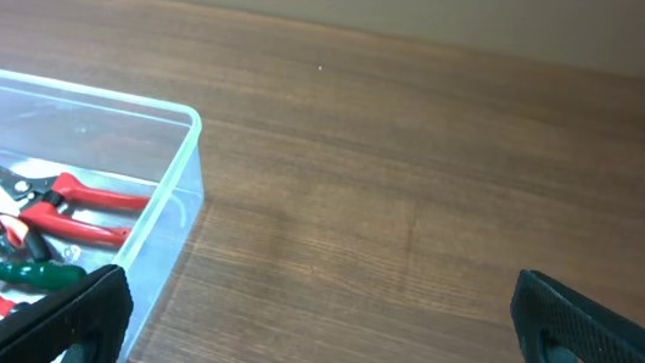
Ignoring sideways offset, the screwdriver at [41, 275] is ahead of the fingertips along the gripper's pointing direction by 14 cm.
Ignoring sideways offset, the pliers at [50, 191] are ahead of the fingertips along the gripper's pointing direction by 22 cm.
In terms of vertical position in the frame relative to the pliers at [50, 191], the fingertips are further down.
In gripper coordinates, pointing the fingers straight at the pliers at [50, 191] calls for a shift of 24 cm to the left and 11 cm down.
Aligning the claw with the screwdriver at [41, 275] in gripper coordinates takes 20 cm to the left and 13 cm down.
